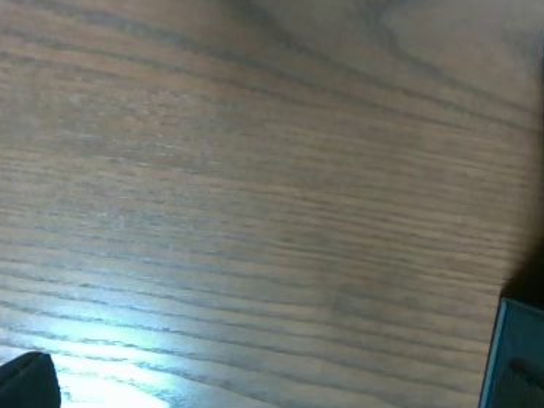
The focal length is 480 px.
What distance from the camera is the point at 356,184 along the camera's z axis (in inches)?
11.59

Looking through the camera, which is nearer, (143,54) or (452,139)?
(143,54)

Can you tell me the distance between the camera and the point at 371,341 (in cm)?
30.0

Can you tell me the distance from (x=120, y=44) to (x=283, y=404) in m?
0.237

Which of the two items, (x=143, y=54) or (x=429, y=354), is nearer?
(x=143, y=54)

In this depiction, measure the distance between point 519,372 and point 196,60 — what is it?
24.1cm

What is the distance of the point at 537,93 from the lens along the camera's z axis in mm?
309

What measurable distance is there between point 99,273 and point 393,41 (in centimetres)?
22.5

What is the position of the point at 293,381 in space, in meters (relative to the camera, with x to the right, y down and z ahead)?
(0.014, 0.111, 0.294)

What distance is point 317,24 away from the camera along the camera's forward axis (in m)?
0.287

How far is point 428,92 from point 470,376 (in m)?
0.188

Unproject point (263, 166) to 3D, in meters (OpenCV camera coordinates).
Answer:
(-0.005, -0.022, 0.286)

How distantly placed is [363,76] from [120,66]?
145mm

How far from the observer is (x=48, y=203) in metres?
0.269

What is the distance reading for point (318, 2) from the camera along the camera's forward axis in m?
0.287

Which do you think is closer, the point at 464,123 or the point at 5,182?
the point at 5,182

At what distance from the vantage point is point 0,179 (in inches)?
10.42

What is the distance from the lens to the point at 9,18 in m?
0.262

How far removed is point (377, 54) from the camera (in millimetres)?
293

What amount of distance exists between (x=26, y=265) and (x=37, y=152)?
0.213 ft

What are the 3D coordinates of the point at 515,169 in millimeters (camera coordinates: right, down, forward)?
(159, -22, 309)
